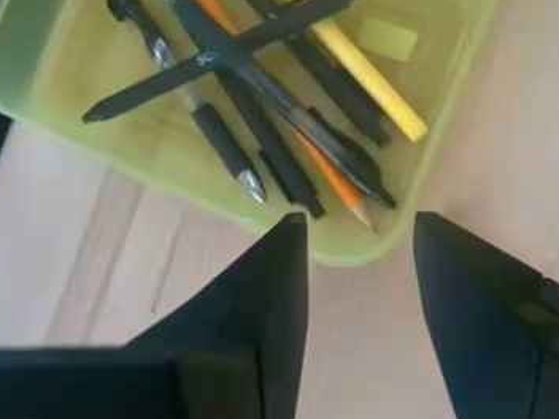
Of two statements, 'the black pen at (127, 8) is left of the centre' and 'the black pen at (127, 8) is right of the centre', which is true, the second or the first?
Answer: the first
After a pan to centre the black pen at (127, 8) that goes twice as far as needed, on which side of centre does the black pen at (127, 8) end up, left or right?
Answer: right
